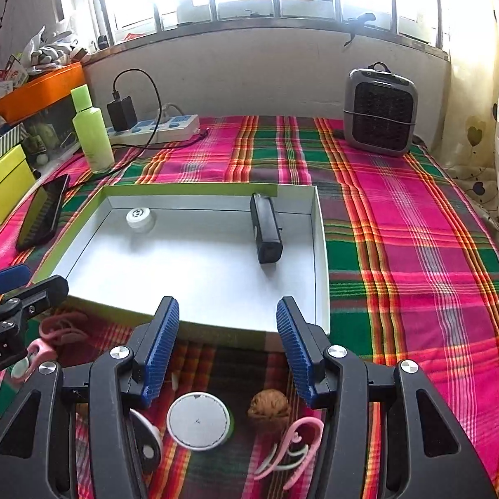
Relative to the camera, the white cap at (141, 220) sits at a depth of 24.5 cm.
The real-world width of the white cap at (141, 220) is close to 3.0 cm.
